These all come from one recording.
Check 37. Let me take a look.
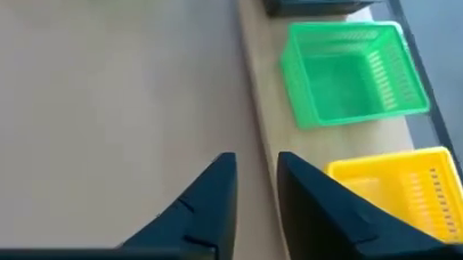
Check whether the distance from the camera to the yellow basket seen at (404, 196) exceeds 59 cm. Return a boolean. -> false
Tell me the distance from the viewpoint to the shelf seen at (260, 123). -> approx. 41.9 cm
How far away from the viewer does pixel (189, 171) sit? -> approx. 40.3 cm
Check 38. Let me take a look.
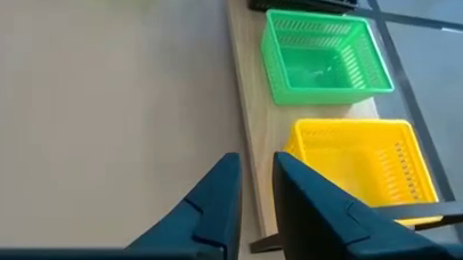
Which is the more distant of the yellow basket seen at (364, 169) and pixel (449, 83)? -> pixel (449, 83)
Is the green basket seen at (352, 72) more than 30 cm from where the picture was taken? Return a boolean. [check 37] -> true
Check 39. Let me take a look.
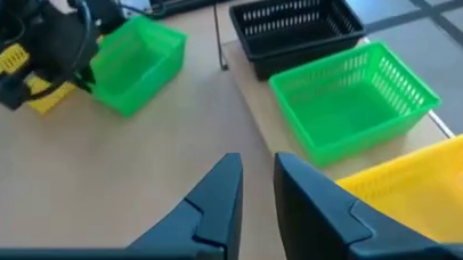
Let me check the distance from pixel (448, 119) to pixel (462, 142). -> approx. 130.8 cm
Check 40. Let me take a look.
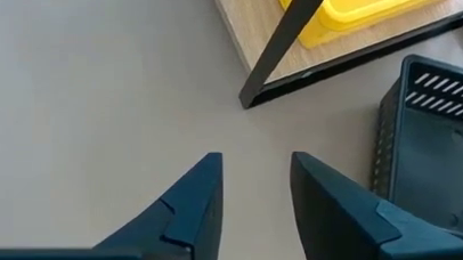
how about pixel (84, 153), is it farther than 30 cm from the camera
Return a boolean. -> false
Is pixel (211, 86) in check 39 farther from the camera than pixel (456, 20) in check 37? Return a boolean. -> false
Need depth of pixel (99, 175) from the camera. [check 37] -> approx. 37.2 cm
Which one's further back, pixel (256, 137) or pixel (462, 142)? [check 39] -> pixel (256, 137)
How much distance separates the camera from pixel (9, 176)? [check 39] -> approx. 49.7 cm
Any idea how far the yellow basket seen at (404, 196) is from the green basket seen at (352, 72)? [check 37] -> approx. 15.7 cm
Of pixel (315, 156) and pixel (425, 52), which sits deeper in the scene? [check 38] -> pixel (425, 52)
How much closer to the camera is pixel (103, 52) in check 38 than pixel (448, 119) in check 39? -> 101.3 cm
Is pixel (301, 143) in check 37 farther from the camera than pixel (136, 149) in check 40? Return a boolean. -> true
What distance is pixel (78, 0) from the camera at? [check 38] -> approx. 47.8 cm
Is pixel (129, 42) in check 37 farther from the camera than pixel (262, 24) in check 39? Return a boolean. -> false
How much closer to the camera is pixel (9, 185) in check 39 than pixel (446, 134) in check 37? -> 115.3 cm
